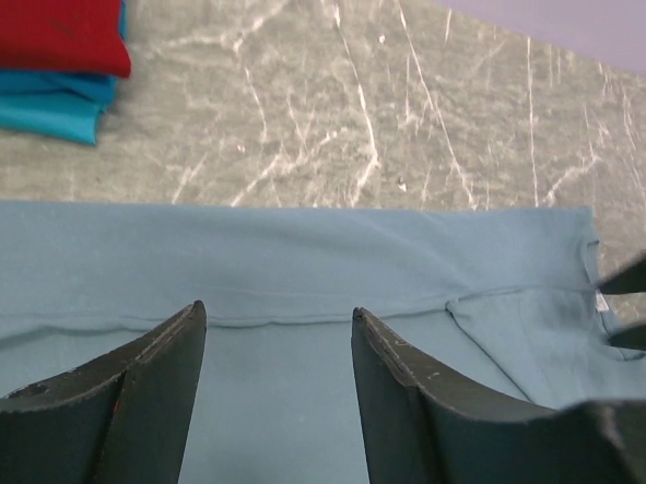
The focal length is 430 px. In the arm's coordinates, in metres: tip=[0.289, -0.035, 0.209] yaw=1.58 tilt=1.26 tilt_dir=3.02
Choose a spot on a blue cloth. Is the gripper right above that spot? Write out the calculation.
Blue cloth: pixel (51, 104)
Where the gripper would land: (190, 372)
Gap right in the image ≈ -0.126 m
Gap up in the image ≈ 0.187 m
Image right, in the arm's axes = (cos(yaw), sin(yaw)) = (cos(1.58), sin(1.58)) = (-0.009, 1.000)
Image up, in the arm's axes = (-sin(yaw), cos(yaw)) = (-1.000, -0.009)
Move = gap right · image right + gap up · image up = -0.126 · (-0.009, 1.000) + 0.187 · (-1.000, -0.009) = (-0.186, -0.128) m
New position = tip + move = (0.289, -0.035) + (-0.186, -0.128) = (0.103, -0.163) m
Length of the move = √((-0.186)² + (-0.128)²) = 0.226 m
Lined up (within 0.02 m)? 0.226 ≥ 0.02, so no
